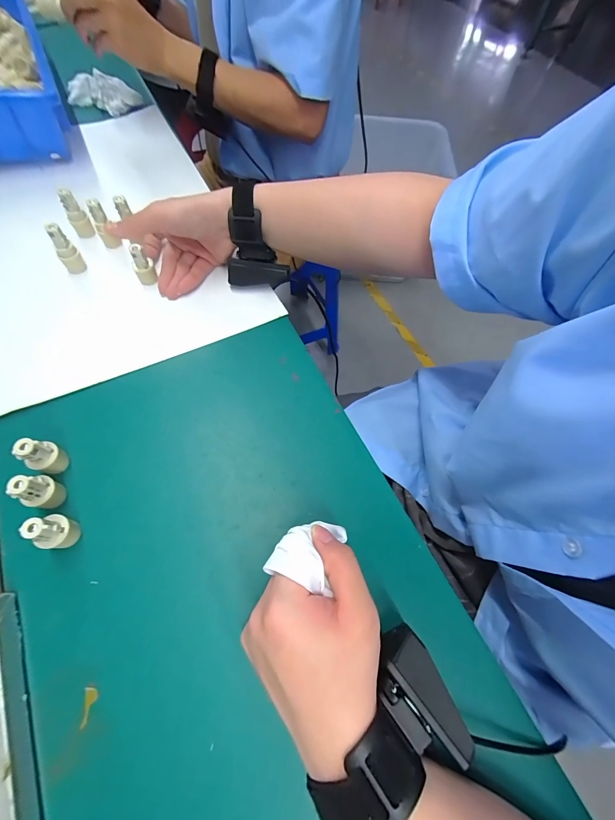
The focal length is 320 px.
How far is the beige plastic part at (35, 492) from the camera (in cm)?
25.3
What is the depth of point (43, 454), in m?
0.255
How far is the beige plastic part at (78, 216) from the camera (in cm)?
38.7
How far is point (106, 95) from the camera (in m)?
0.525
